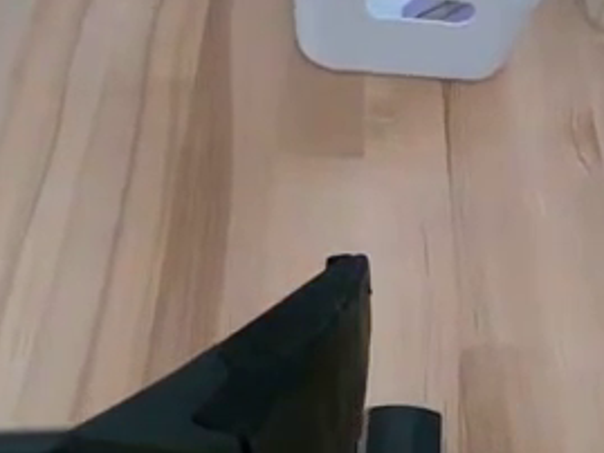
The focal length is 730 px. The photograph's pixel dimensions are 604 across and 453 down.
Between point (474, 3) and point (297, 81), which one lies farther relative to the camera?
point (297, 81)

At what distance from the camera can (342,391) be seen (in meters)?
0.089

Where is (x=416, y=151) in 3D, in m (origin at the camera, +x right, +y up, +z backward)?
(0.063, 0.041, -0.394)

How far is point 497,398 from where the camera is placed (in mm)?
329

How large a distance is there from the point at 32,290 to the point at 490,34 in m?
0.256

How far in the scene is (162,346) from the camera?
34.0 centimetres

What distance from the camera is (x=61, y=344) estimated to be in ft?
1.116

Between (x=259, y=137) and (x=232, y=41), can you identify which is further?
(x=232, y=41)

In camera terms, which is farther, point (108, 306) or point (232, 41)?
point (232, 41)

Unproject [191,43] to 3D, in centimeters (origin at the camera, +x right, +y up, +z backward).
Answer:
(-6.0, 10.4, -42.5)

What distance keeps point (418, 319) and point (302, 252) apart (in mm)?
65

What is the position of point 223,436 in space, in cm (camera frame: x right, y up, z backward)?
(-0.6, -1.6, -6.1)

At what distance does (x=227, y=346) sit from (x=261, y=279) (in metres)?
0.277

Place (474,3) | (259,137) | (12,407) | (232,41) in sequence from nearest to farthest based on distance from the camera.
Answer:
(12,407)
(474,3)
(259,137)
(232,41)

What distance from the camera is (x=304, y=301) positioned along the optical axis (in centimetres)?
9.1

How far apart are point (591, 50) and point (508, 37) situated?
0.092m

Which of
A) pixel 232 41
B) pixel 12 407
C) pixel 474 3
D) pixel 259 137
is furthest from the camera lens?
pixel 232 41

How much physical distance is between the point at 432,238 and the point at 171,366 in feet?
0.445

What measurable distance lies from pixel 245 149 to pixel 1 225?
0.382 ft

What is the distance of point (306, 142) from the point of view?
1.294ft

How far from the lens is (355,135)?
1.307ft

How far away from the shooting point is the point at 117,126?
1.301 ft

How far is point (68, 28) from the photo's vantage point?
42.8cm
